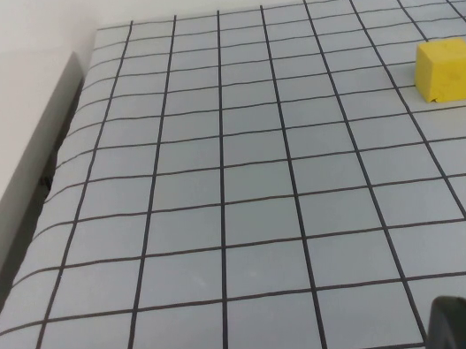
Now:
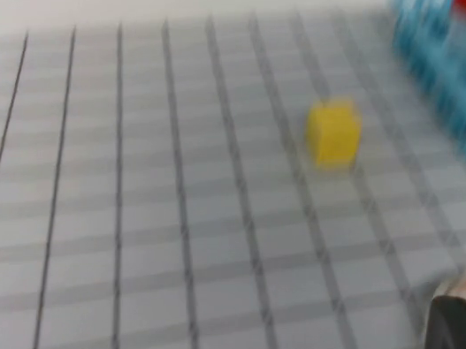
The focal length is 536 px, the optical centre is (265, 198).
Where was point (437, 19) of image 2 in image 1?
out of view
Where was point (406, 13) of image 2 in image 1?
out of view
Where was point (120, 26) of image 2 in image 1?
[218, 12]
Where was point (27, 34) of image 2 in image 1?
[132, 23]
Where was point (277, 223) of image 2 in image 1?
[387, 156]
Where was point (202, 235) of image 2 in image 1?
[308, 167]
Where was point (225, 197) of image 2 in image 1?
[330, 136]
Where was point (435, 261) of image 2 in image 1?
out of view
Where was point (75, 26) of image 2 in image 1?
[176, 14]
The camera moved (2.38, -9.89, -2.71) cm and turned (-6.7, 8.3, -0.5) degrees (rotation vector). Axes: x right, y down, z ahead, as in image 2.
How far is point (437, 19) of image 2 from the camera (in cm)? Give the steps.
Match in image 1: out of view, so can't triangulate
Estimated depth ≈ 54.7 cm
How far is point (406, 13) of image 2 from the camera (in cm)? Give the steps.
Match in image 1: out of view, so can't triangulate
Estimated depth ≈ 55.8 cm
